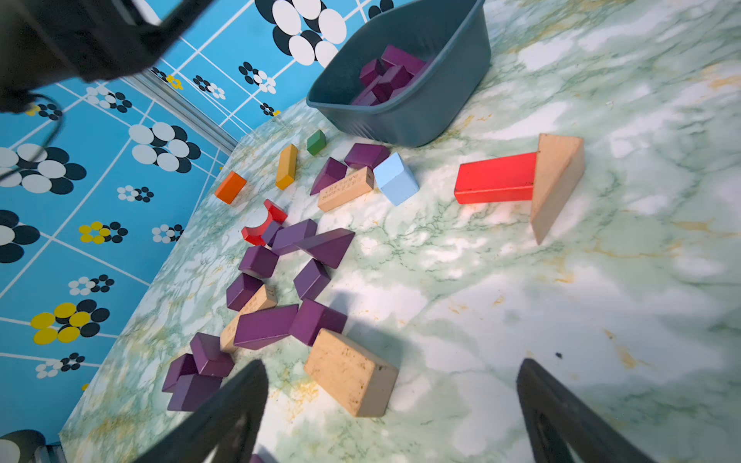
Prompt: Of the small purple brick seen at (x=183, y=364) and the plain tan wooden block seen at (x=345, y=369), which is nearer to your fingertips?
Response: The plain tan wooden block

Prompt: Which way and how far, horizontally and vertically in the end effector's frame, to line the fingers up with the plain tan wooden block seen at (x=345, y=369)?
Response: 0.026m left and 0.062m down

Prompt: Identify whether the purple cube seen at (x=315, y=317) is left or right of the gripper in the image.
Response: Left

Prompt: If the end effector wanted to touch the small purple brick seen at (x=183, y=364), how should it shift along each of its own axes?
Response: 0.219m left, 0.160m down and 0.123m forward

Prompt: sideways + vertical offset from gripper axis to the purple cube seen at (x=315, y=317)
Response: 0.056m left and 0.063m down

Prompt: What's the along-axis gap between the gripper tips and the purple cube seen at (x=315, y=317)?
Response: 0.089m

